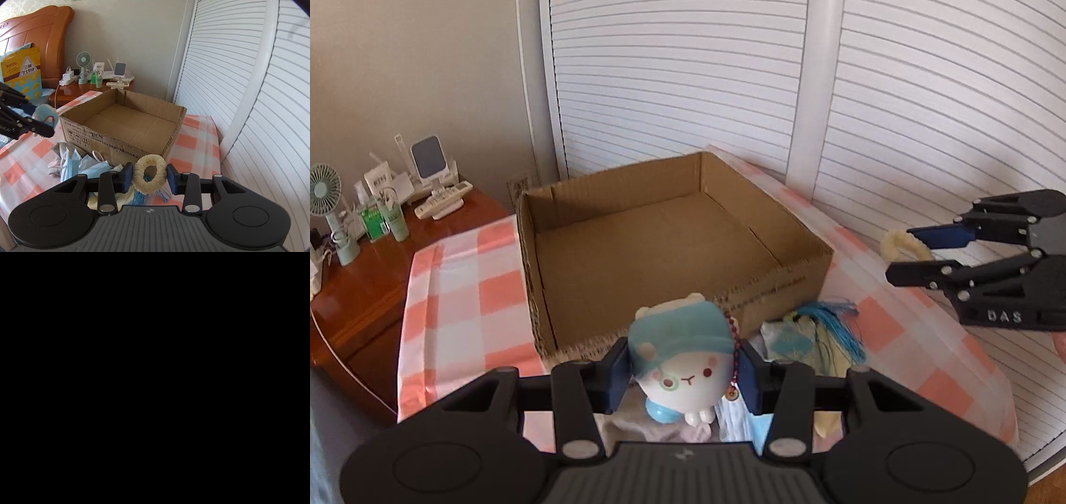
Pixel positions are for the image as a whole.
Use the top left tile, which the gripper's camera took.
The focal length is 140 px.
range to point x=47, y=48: 64.0 centimeters
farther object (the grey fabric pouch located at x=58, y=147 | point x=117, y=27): point x=117, y=27
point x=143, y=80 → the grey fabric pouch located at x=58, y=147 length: 90.4 centimeters
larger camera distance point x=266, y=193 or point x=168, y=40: point x=168, y=40
